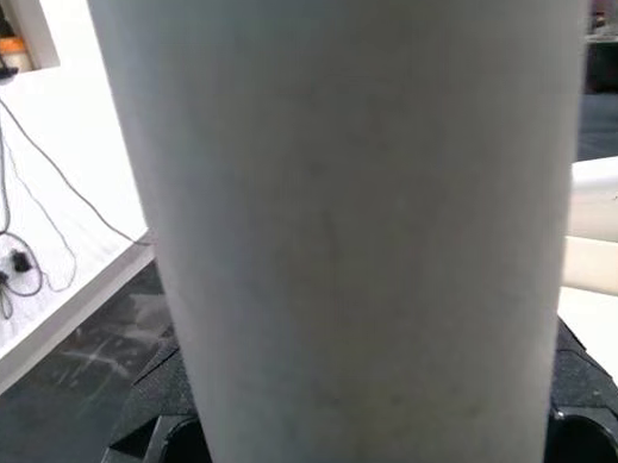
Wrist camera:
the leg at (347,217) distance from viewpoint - 43 millimetres
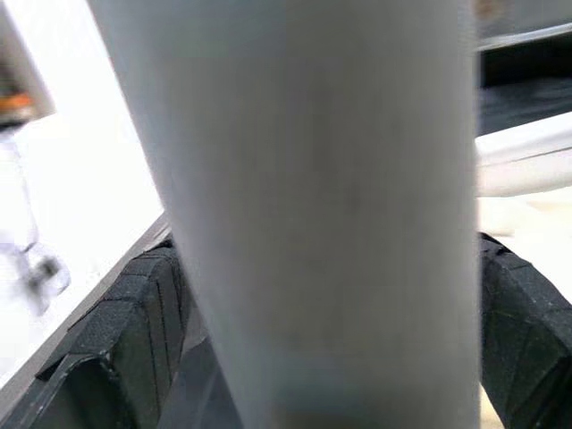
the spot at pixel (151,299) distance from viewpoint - 70 millimetres
